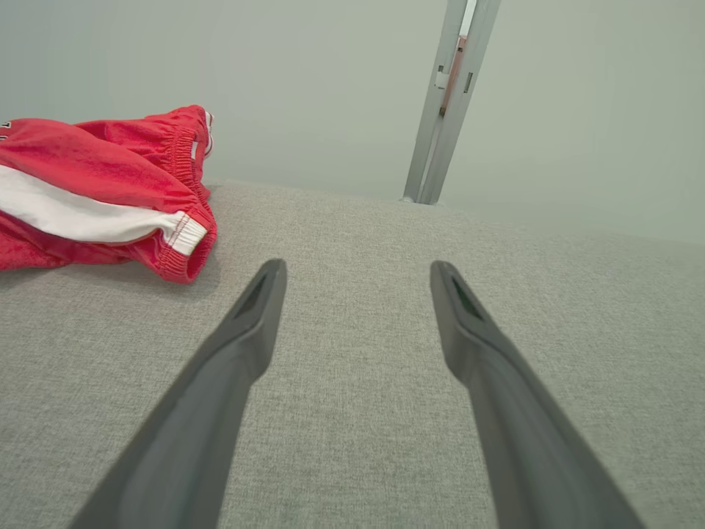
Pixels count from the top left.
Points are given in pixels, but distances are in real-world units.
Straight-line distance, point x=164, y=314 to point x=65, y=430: 8 cm.
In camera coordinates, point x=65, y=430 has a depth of 18 cm.
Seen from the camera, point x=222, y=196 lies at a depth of 39 cm.
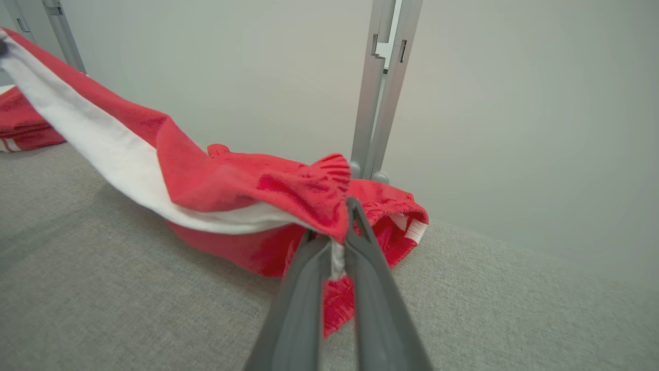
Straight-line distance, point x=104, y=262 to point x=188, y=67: 59 cm.
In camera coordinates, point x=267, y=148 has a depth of 66 cm.
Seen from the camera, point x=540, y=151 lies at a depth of 43 cm.
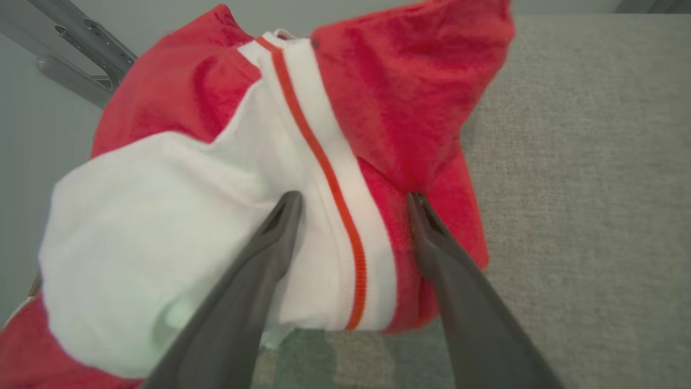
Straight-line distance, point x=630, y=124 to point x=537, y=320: 9 cm.
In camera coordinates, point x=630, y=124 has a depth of 10 cm.
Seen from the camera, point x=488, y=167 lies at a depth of 11 cm.
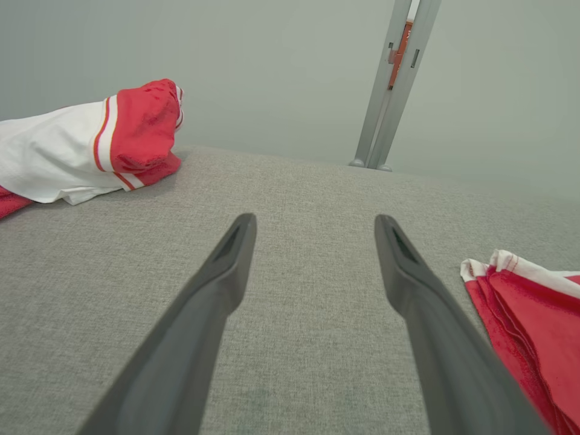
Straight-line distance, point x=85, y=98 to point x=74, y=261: 60 cm.
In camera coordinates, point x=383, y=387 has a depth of 17 cm.
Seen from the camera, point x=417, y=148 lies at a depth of 68 cm.
